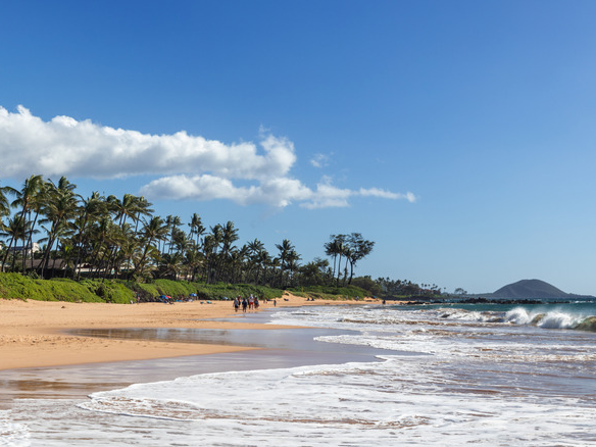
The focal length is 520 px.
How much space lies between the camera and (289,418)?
670cm

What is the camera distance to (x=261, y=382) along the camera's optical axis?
9.73 metres

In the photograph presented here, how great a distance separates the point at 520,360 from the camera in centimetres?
1503

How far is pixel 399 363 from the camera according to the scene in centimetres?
1346

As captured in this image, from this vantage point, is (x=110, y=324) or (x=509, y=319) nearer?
(x=110, y=324)

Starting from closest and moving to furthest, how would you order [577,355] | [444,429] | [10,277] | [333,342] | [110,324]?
[444,429], [577,355], [333,342], [110,324], [10,277]

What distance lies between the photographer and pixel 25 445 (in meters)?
4.81

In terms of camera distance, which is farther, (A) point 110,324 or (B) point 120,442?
(A) point 110,324

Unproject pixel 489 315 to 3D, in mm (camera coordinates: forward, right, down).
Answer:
(53370, 19278, 9348)

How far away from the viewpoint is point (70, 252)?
70.1 m

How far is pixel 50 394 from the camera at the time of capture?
7.55 m

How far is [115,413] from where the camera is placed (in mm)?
6431

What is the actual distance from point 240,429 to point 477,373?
7778mm

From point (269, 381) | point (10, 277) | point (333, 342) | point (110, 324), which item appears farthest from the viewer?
point (10, 277)

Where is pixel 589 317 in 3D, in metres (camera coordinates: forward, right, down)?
(36.57, 19.92, 6.48)

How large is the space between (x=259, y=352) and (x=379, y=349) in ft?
14.5

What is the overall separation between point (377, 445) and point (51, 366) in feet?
25.5

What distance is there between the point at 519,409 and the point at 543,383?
3.46 metres

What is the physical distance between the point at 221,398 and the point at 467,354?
1084 cm

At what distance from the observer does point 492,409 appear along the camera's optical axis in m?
7.79

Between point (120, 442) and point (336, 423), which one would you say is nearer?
point (120, 442)

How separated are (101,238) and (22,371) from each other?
55741 mm

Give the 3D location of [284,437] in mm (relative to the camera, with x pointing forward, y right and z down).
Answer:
(5703, -157, 2361)
